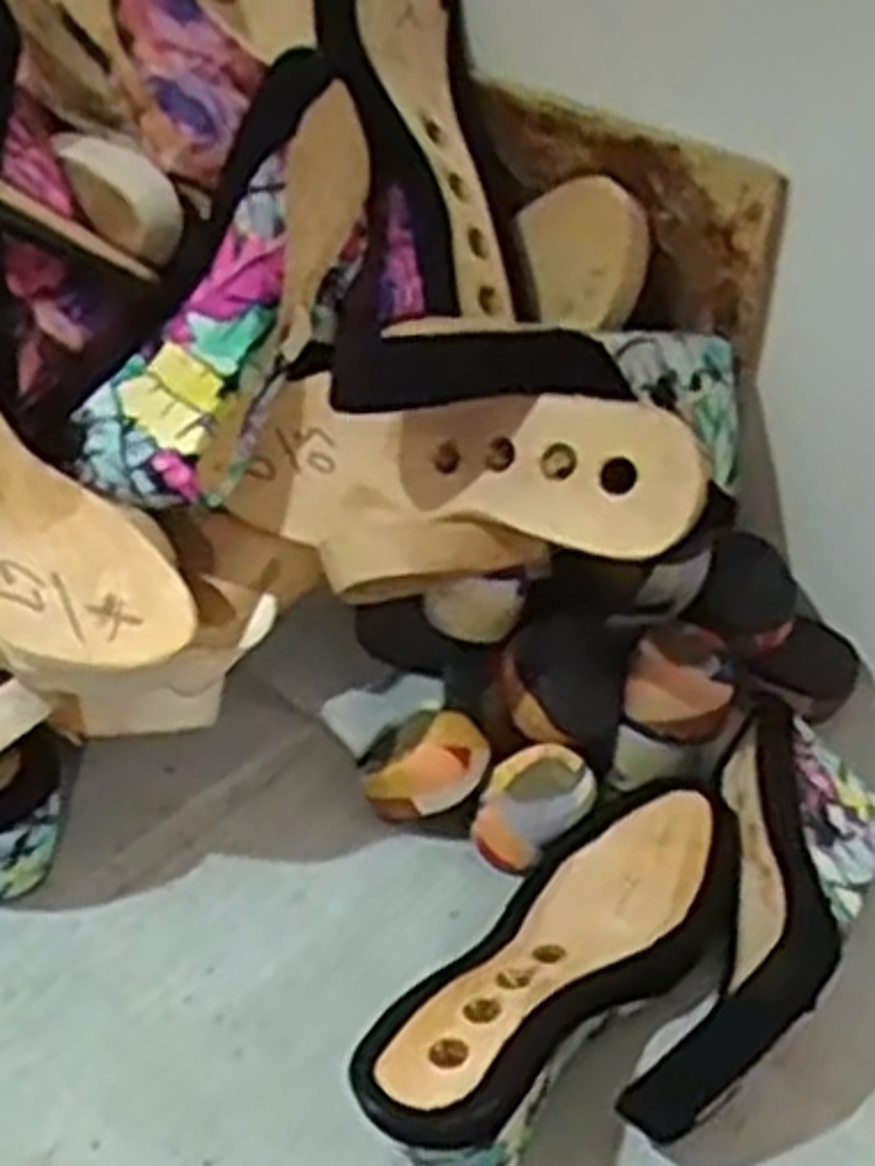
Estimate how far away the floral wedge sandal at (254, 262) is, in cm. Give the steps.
Edges: (351, 100), (119, 502)
Physical size ≈ 21.1 cm
Size in pixels = sqrt((351 - 119)^2 + (502 - 100)^2) = 464 px
Focal length ≈ 1430 px
Distance = focal length * physical size / size in pixels = 1430 * 21.1 / 464 = 65.0 cm
